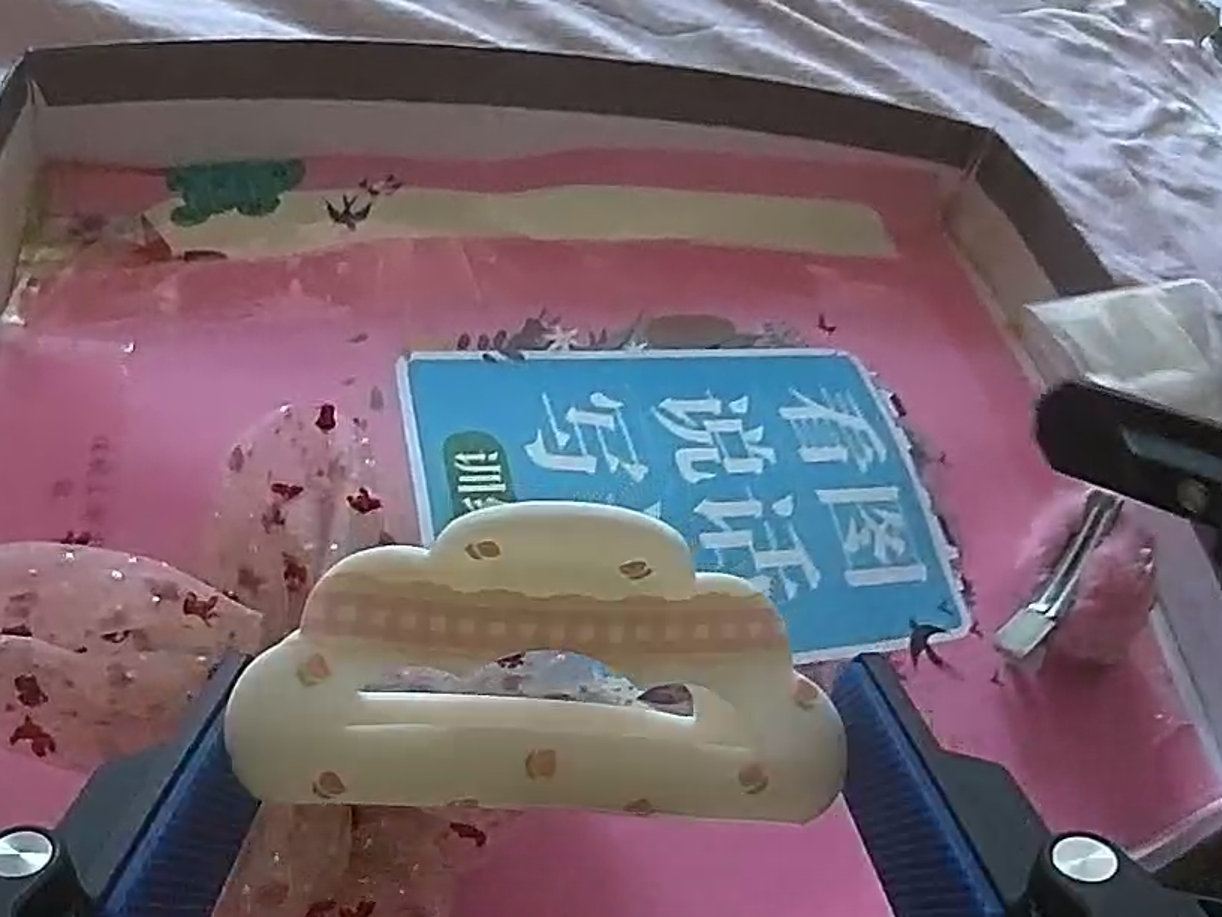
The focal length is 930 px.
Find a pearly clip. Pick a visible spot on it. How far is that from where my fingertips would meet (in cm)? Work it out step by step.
Where the fingertips would meet: pixel (545, 685), depth ≈ 13.1 cm
Pearly clip: pixel (512, 579), depth ≈ 9.9 cm
Ahead = object depth - fingertip depth = 9.9 - 13.1 = -3.2 cm
Right of the fingertips ≈ -0.3 cm
Down from the fingertips ≈ -2.0 cm
Straight-line distance = sqrt(ahead^2 + right^2 + down^2) = sqrt((-3.2)^2 + (-0.3)^2 + (-2.0)^2) = 3.8 cm
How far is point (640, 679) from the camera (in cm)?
10.0
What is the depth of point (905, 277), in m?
0.270
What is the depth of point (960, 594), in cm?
19.9
